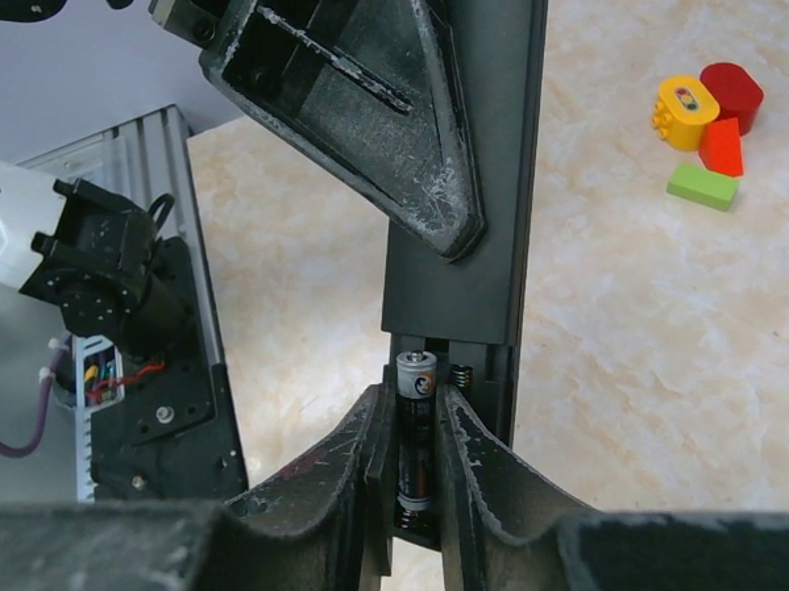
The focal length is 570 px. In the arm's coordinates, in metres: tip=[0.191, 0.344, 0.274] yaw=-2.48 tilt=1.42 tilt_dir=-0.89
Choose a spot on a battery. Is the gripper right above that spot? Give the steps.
Battery: at (418, 388)
Spot straight below the gripper: (413, 398)
Gap right in the image ≈ 0.004 m
Gap up in the image ≈ -0.004 m
Image right, in the arm's axes = (cos(yaw), sin(yaw)) = (cos(-2.48), sin(-2.48)) = (-0.789, -0.614)
Image up, in the arm's axes = (-sin(yaw), cos(yaw)) = (0.614, -0.789)
Move = gap right × image right + gap up × image up = 0.004 × (-0.789, -0.614) + (-0.004) × (0.614, -0.789) = (-0.006, 0.001) m
Target = tip + move = (0.191, 0.344) + (-0.006, 0.001) = (0.185, 0.345) m
Distance to move = √((-0.006)² + 0.001²) = 0.006 m
Lined up (within 0.02 m)? 0.006 < 0.02, so yes
